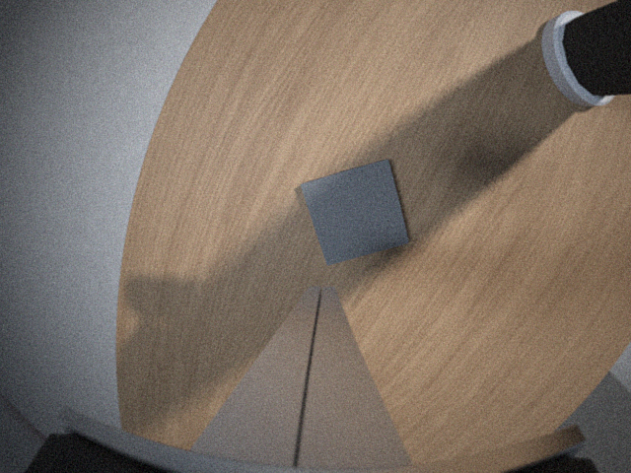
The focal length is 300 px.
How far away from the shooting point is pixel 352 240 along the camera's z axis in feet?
0.701

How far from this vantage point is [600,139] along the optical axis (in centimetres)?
17.1

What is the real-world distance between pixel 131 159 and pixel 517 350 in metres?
1.337

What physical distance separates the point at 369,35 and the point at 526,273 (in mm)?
241

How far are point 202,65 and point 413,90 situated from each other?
0.161m

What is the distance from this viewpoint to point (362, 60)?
18.3 centimetres

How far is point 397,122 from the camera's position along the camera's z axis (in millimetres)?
194

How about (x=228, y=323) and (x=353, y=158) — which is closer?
(x=353, y=158)

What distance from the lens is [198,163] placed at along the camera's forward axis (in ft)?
0.706

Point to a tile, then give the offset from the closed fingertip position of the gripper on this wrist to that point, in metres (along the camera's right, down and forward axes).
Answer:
(356, 212), offset (0.026, -0.041, 0.080)

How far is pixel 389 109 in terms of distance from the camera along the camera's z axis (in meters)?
0.192

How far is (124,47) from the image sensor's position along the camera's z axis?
903 mm

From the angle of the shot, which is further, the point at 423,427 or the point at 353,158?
the point at 423,427

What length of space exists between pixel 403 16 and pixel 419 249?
0.599 feet

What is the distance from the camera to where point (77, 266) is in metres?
1.234

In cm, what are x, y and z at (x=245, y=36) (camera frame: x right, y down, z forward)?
(-5.8, -14.8, 18.4)

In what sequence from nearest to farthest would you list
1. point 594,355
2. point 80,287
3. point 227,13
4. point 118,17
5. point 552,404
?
1. point 227,13
2. point 594,355
3. point 552,404
4. point 118,17
5. point 80,287

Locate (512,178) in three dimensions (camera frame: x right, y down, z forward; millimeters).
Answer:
(155, -47, 196)
